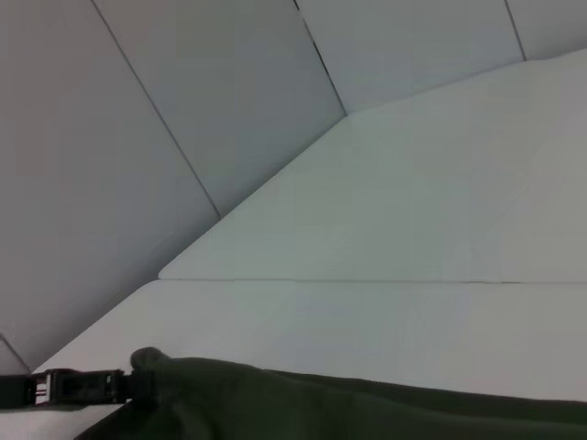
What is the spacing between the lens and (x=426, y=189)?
668mm

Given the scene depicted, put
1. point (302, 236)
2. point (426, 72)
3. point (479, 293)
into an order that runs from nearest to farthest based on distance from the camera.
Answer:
point (479, 293)
point (302, 236)
point (426, 72)

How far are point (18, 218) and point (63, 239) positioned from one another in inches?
2.69

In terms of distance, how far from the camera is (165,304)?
746 mm

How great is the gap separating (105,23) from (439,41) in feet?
1.830

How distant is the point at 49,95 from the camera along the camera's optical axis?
0.830 m

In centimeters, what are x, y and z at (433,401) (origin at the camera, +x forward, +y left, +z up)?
(35.9, -8.6, -11.6)

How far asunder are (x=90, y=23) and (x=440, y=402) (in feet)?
2.556

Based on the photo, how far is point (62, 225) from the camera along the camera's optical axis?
838mm

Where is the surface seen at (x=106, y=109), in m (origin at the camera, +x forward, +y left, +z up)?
(0.881, 0.302, 0.176)

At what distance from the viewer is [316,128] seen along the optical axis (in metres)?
1.152

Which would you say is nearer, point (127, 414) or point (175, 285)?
point (127, 414)

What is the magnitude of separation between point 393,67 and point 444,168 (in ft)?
1.414

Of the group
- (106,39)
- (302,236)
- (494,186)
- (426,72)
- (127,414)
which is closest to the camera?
(127,414)

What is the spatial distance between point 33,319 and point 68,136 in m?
0.275

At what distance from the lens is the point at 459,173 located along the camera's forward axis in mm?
661

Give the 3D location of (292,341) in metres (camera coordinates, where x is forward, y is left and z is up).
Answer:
(0.510, 0.006, -0.110)

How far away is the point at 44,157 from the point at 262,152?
1.281 ft

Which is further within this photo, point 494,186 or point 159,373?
point 494,186

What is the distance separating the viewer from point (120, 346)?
2.269ft

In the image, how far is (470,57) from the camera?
96.3cm

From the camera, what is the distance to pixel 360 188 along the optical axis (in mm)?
782

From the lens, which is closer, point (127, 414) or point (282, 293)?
point (127, 414)
